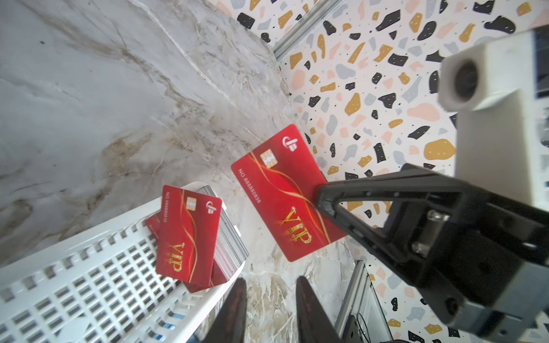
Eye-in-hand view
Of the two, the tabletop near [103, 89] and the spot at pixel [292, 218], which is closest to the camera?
the spot at pixel [292, 218]

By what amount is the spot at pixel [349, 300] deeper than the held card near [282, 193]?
My estimate is 34.3cm.

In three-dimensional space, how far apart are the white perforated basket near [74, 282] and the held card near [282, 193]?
I get 17.0cm.

